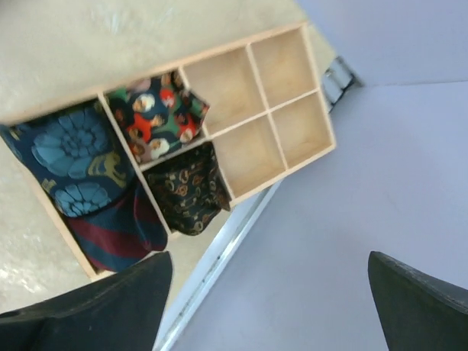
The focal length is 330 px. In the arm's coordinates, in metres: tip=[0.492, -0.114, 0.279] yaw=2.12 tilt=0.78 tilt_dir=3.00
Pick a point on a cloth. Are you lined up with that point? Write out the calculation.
Cloth: pixel (184, 179)
Spot straight below the gripper: (157, 182)
Offset right in the image ≈ 0.023 m
Offset up in the image ≈ 0.001 m
Image right, in the arm's axes = (cos(yaw), sin(yaw)) = (cos(2.12), sin(2.12)) = (-0.522, 0.853)
Image up, in the arm's axes = (-sin(yaw), cos(yaw)) = (-0.853, -0.522)
Move = offset right × image right + offset up × image up = 0.023 × (-0.522, 0.853) + 0.001 × (-0.853, -0.522) = (-0.013, 0.019) m
New position = tip + move = (0.492, -0.114) + (-0.013, 0.019) = (0.479, -0.095) m
Distance to move = √((-0.013)² + 0.019²) = 0.023 m
Lined up (within 0.02 m)? 0.023 ≥ 0.02, so no
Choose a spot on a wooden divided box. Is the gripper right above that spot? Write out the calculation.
Wooden divided box: pixel (251, 76)
Spot straight below the gripper: (157, 182)
Offset right in the image ≈ 0.116 m
Offset up in the image ≈ 0.106 m
Image right, in the arm's axes = (cos(yaw), sin(yaw)) = (cos(2.12), sin(2.12)) = (-0.522, 0.853)
Image up, in the arm's axes = (-sin(yaw), cos(yaw)) = (-0.853, -0.522)
Move = offset right × image right + offset up × image up = 0.116 × (-0.522, 0.853) + 0.106 × (-0.853, -0.522) = (-0.151, 0.044) m
New position = tip + move = (0.492, -0.114) + (-0.151, 0.044) = (0.341, -0.070) m
Distance to move = √((-0.151)² + 0.044²) = 0.157 m
Lined up (within 0.02 m)? 0.157 ≥ 0.02, so no
